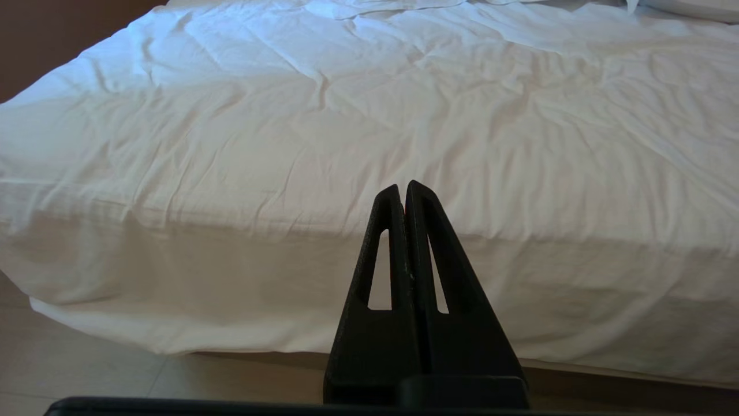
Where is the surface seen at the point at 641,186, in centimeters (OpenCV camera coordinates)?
(29.3, -2.9, 39.8)

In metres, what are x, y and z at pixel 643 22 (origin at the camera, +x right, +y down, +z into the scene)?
(0.540, -0.377, 0.726)

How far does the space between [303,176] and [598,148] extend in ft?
1.14

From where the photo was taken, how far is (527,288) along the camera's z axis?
41.9cm

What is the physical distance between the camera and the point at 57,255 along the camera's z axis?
1.690ft

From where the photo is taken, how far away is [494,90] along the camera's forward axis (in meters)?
0.55

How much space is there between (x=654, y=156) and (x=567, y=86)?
0.18 metres

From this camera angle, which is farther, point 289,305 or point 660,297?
point 289,305

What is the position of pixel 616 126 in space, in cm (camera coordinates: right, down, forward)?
(31.3, -11.0, 46.8)

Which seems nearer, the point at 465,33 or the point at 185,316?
the point at 185,316

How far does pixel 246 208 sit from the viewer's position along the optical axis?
1.380ft

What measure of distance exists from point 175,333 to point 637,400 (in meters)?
0.90

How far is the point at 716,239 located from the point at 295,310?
483 mm

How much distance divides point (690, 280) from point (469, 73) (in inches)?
15.82

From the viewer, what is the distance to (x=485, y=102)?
1.704ft

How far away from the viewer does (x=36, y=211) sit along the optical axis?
0.47 m

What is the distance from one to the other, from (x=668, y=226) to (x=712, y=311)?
0.12 meters

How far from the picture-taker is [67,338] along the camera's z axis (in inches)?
35.57

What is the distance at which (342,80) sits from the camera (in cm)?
59.2

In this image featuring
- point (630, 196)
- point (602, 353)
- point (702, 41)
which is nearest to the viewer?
point (630, 196)

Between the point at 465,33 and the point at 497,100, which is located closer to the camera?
the point at 497,100

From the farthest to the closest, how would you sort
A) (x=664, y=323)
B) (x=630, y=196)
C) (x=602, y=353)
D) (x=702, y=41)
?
1. (x=702, y=41)
2. (x=602, y=353)
3. (x=664, y=323)
4. (x=630, y=196)

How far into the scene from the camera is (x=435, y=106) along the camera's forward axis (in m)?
0.52
